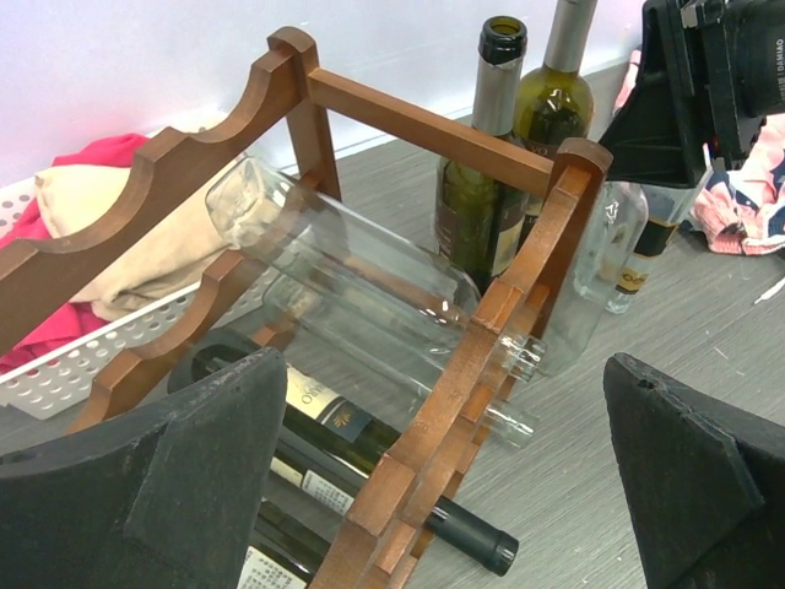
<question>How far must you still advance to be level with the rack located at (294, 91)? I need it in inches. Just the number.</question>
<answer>9.9</answer>
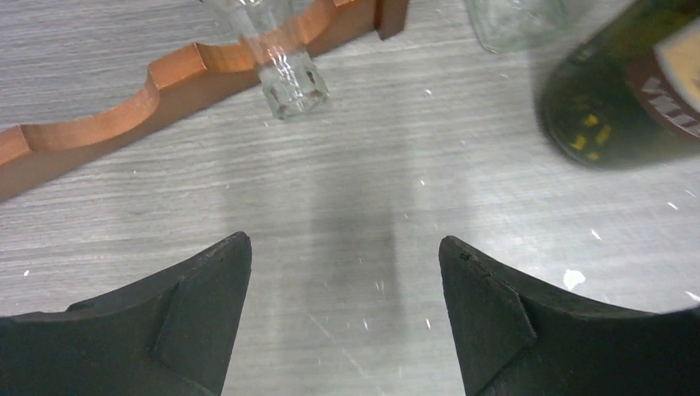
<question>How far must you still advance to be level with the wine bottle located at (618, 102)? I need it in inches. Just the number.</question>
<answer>1.4</answer>
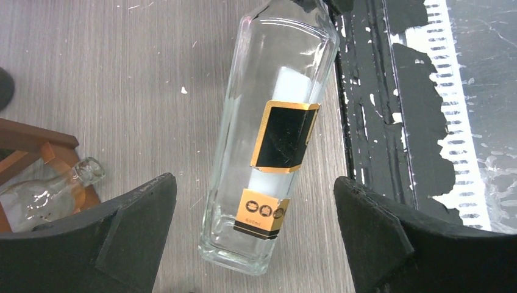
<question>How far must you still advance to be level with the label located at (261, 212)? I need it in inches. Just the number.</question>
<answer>0.3</answer>
